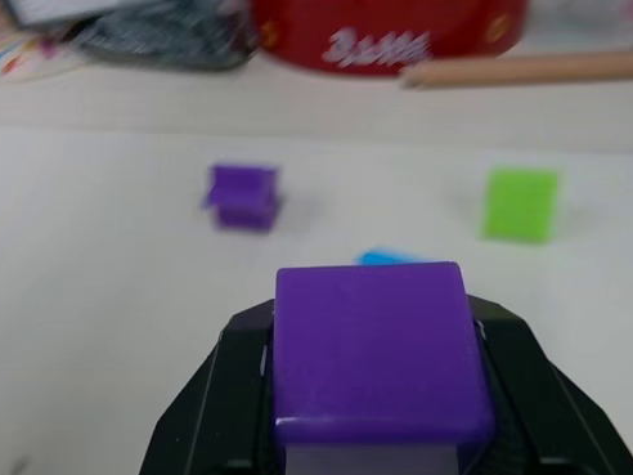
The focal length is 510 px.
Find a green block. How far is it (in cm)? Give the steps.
Pixel: (520, 193)
Edge pixels: (486, 200), (554, 207)
Apparent size = sqrt((554 - 486)^2 + (207 - 200)^2) = 68 px
True size ≈ 2.9 cm
Depth = focal length * true size / apparent size = 510 * 2.9 / 68 = 21.8 cm
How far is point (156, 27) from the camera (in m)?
0.45
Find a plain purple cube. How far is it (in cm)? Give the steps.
Pixel: (385, 412)
Edge pixels: (274, 385), (484, 377)
Apparent size = sqrt((484 - 274)^2 + (385 - 377)^2) = 210 px
True size ≈ 2.8 cm
Depth = focal length * true size / apparent size = 510 * 2.8 / 210 = 6.8 cm
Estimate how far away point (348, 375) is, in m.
0.07
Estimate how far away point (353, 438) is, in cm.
6.5
